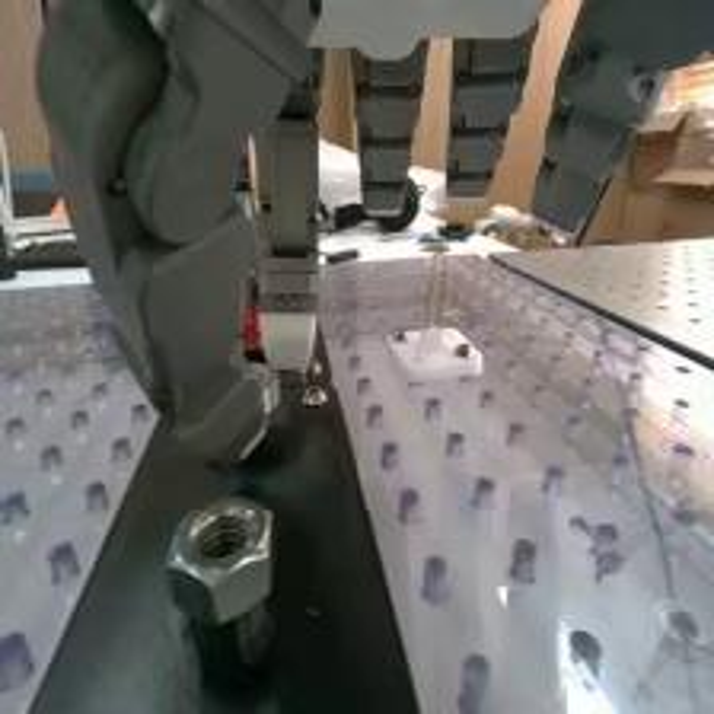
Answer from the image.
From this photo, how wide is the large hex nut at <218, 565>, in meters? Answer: About 0.018 meters.
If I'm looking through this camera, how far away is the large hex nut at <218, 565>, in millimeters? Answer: About 78 millimeters.
